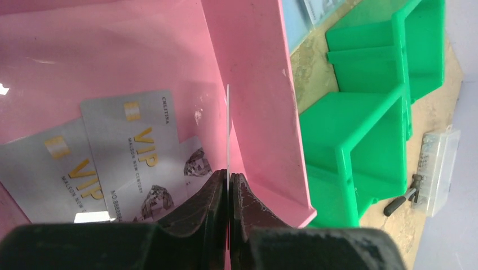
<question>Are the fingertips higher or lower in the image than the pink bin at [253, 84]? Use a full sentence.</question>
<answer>In the image, the fingertips appear lower than the pink bin at [253, 84].</answer>
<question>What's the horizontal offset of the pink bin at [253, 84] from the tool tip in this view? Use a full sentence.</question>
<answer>The sideways correction needed to align the end effector with the pink bin at [253, 84] is 0.015 meters to the right.</answer>
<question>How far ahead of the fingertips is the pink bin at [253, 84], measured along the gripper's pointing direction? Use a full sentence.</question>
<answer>The gripper's remaining advance to be level with the pink bin at [253, 84] is 0.055 meters.</answer>
